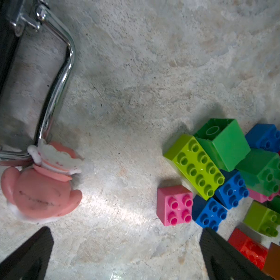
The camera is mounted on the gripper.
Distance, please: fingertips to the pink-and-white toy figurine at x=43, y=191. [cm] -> 6.3 cm
